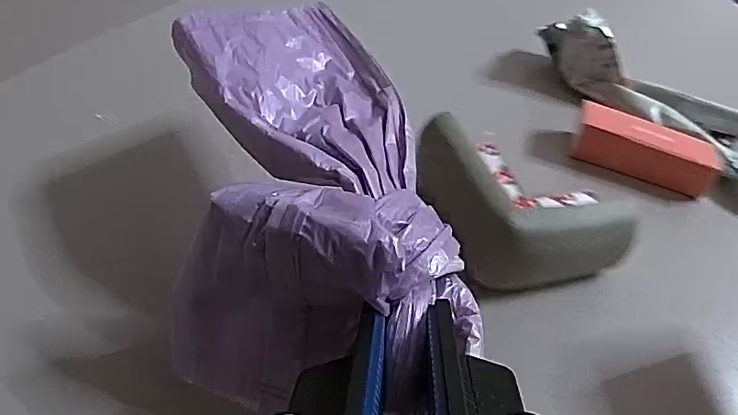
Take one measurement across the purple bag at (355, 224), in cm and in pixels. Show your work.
Real span ≈ 5.6 cm
Opposite edges: (199, 226), (448, 224)
Span in pixels = sqrt((448 - 199)^2 + (226 - 224)^2) = 249 px
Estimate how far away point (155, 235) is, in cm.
18.8
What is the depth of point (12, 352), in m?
0.149
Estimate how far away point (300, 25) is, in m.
0.171
